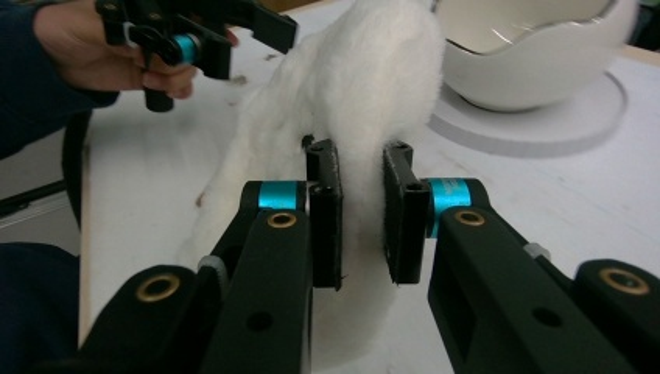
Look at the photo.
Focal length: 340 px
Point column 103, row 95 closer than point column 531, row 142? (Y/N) N
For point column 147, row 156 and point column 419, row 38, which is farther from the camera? Comparing how far point column 147, row 156 and point column 419, row 38 are from the camera, the farther is point column 147, row 156.
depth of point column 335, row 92 The range from the camera to point column 335, row 92 is 0.108 m.
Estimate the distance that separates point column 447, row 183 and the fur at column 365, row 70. From point column 447, row 183 to the fur at column 365, row 70 it is 0.044 m.
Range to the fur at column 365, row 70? From the lens, the fur at column 365, row 70 is about 0.107 m away.
